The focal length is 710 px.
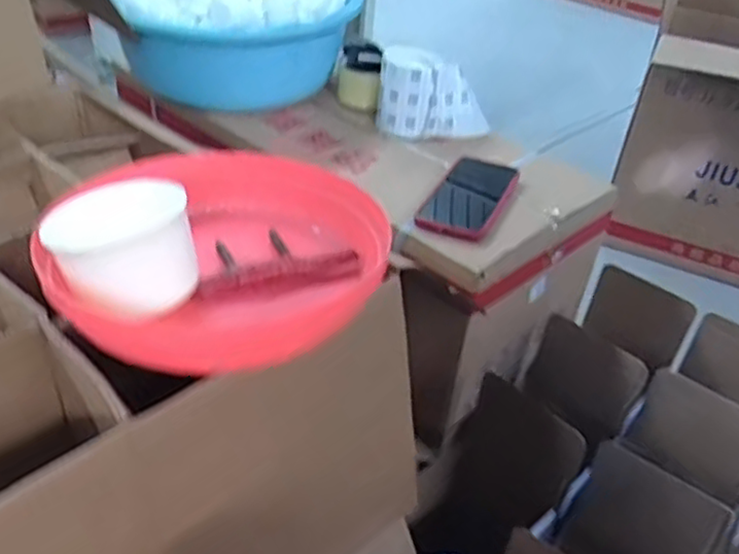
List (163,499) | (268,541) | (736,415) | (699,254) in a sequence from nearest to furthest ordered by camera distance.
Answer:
(163,499) → (268,541) → (736,415) → (699,254)

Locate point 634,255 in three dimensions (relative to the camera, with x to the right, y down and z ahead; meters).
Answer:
(0.663, -0.053, 1.764)

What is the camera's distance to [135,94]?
1.124 metres

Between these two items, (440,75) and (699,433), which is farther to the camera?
(440,75)

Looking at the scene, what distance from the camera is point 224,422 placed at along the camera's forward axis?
17.00 inches

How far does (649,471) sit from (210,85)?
0.737 meters

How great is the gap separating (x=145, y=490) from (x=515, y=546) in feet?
1.212

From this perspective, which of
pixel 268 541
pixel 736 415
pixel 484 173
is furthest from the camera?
pixel 484 173

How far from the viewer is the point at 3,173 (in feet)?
2.350

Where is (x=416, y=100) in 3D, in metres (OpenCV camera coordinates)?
(0.062, -0.232, 0.929)

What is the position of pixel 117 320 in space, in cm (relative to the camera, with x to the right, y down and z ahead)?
(-15.6, 2.7, 43.8)

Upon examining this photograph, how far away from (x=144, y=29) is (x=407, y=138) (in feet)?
1.168

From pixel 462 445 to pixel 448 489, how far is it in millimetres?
73

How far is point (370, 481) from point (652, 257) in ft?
4.531

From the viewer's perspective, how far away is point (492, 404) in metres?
0.798

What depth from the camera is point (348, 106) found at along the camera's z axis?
1.034 metres

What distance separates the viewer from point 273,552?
52.0 centimetres

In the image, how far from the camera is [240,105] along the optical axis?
1.007 metres

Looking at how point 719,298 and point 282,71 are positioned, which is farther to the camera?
point 719,298

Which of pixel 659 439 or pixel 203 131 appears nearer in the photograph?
pixel 659 439

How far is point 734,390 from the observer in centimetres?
92.8

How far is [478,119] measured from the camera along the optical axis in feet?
3.222

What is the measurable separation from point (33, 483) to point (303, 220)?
274 millimetres
